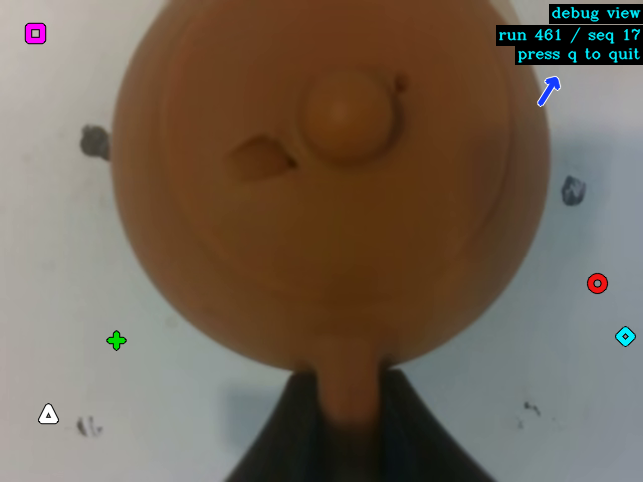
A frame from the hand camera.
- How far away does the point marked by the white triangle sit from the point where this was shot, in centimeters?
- 18.8 cm
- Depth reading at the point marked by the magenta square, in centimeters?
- 16.1 cm
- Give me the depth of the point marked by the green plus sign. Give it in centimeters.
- 18.5 cm
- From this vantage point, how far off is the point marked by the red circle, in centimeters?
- 19.8 cm
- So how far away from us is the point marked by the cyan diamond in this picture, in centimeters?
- 20.4 cm
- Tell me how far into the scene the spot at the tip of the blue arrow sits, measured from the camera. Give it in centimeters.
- 18.0 cm
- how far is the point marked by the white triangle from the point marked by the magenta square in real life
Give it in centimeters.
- 11.0 cm
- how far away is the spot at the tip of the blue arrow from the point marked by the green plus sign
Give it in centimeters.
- 15.1 cm
